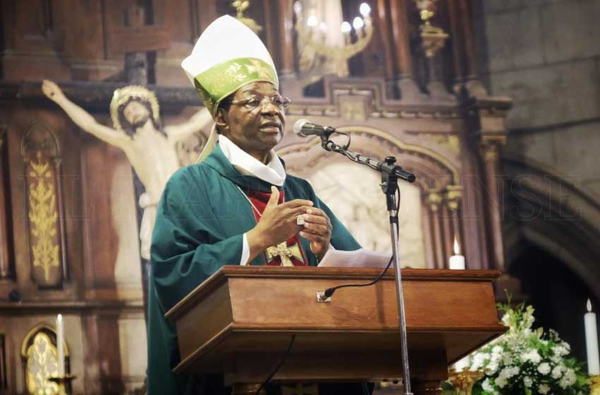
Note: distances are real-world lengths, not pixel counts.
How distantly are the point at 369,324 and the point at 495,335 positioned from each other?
0.57 meters

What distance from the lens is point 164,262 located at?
7465mm

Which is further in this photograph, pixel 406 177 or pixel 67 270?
pixel 67 270

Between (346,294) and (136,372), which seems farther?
(136,372)

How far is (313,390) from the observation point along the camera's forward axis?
771cm

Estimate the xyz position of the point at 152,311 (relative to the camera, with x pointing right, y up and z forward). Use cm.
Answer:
(-47, -36, 775)

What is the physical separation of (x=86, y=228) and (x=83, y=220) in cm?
5

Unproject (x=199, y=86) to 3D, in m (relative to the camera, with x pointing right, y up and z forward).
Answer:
(-0.36, 0.39, 8.70)

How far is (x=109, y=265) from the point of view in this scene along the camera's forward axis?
14.2 metres

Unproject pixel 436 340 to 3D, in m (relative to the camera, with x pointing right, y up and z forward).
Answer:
(0.40, -0.42, 7.13)

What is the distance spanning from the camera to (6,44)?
14445 millimetres

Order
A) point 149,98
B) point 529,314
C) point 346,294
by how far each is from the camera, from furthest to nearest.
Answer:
1. point 149,98
2. point 529,314
3. point 346,294

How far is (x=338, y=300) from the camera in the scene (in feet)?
21.9

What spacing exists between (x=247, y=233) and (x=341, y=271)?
683mm

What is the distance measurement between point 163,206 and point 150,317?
36cm

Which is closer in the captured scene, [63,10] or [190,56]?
[190,56]

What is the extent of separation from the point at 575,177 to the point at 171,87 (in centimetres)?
360

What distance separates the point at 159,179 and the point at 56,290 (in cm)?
97

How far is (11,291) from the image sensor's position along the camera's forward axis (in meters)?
13.6

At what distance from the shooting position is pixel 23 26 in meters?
14.6

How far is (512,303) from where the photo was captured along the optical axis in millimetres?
15680

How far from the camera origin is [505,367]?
11.2m

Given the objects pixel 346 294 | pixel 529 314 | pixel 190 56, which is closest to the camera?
pixel 346 294
